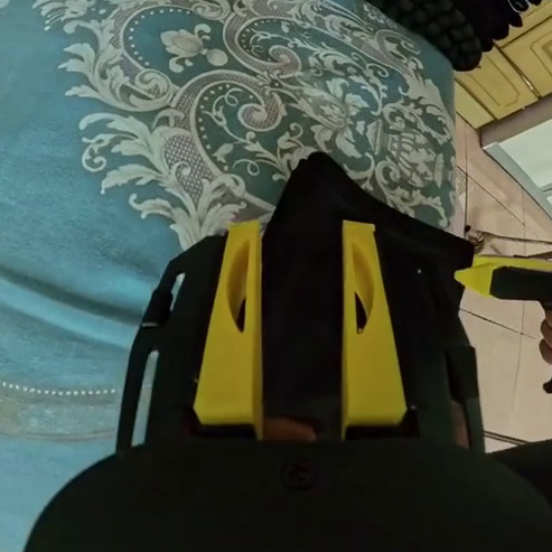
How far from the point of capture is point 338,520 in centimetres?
4.4

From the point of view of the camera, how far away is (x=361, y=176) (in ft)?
0.842

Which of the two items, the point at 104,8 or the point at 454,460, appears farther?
the point at 104,8

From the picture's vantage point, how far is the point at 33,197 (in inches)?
6.47

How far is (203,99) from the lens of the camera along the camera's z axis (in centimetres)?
21.2

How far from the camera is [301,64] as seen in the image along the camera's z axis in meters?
0.249

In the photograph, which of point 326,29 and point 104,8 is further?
point 326,29

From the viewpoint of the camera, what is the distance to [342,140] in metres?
0.254

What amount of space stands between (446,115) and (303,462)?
1.318 ft

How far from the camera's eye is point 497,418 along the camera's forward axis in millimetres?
1226

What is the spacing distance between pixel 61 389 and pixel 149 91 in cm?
21.0

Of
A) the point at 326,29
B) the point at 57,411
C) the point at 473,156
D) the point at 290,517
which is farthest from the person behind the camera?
the point at 473,156

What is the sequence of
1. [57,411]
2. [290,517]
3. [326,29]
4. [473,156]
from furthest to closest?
[473,156] > [326,29] > [57,411] > [290,517]

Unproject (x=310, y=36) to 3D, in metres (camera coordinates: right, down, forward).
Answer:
(0.031, -0.240, 0.257)

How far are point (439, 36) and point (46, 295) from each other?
52.2cm

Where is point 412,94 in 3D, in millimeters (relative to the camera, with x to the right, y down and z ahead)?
(156, -206, 299)

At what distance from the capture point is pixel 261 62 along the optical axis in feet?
0.764

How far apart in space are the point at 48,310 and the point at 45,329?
0.012 m

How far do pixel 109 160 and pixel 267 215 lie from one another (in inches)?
4.60

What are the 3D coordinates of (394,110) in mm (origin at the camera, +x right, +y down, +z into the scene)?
(124, -173, 285)

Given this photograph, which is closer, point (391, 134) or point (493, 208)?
point (391, 134)

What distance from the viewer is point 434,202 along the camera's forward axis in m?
0.286

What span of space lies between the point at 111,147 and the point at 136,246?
0.233 ft
